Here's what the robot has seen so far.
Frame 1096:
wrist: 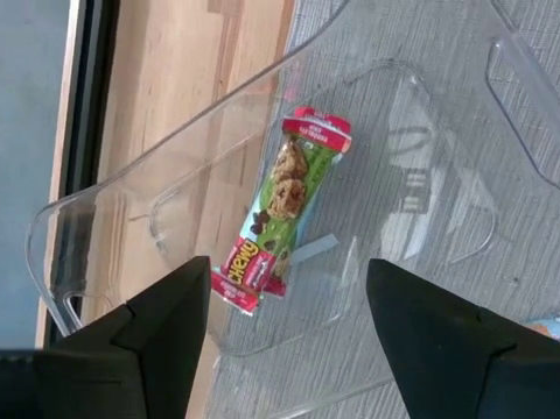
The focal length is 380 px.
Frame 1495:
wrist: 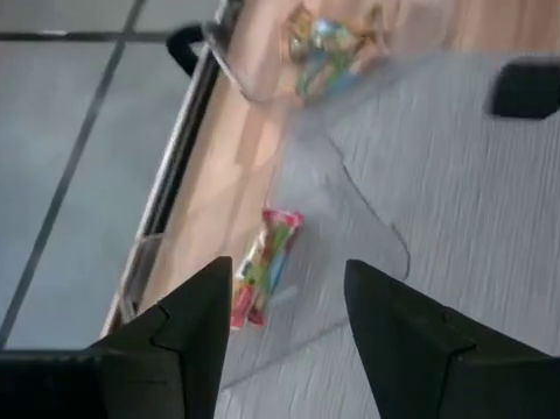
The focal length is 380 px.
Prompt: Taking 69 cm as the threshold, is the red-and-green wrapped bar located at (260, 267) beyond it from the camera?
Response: no

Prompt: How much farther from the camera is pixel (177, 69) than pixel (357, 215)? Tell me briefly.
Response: That's about 133.4 cm.

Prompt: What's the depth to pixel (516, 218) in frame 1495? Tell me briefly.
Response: Estimated at 37.0 cm.

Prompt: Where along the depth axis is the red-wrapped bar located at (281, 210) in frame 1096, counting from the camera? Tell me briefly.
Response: Depth: 23.7 cm.

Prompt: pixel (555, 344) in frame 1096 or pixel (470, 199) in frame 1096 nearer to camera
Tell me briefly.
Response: Looks like pixel (555, 344) in frame 1096.

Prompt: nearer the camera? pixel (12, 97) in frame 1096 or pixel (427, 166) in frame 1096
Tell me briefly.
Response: Pixel (427, 166) in frame 1096 is nearer the lens.

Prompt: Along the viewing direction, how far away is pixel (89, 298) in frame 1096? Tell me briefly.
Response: Maybe 31.9 cm.

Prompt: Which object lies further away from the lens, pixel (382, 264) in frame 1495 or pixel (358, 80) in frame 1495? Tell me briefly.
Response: Pixel (358, 80) in frame 1495.

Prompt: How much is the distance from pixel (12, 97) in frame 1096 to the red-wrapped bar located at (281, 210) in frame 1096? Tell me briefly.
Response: Around 145.8 cm.

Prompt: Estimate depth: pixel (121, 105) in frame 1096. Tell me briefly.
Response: That's 28.8 cm.

